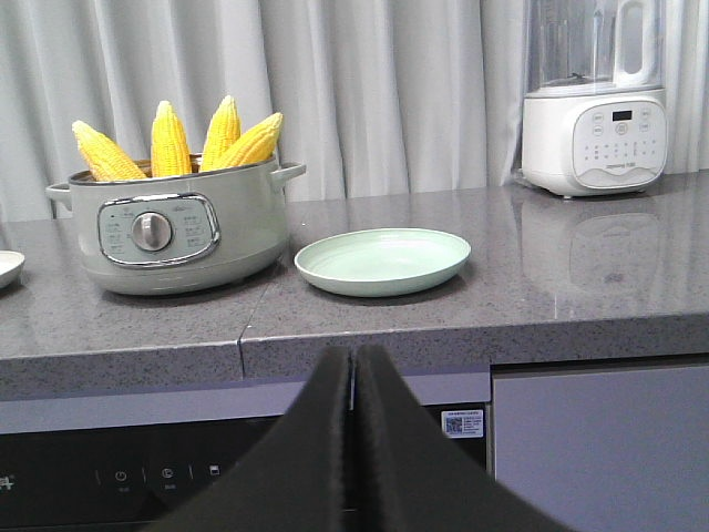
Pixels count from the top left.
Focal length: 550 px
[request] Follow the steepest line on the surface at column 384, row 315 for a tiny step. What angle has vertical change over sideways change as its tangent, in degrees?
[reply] 0
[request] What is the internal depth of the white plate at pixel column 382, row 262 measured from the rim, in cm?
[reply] 2.3
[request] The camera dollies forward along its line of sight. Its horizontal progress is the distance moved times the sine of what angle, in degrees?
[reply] 72
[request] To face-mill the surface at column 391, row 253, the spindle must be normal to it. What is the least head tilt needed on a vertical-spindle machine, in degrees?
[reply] 9
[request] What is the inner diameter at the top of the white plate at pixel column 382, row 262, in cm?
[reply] 18.6
